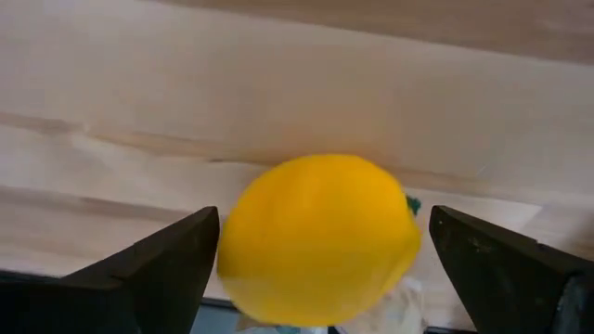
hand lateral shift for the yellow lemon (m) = left: 0.006
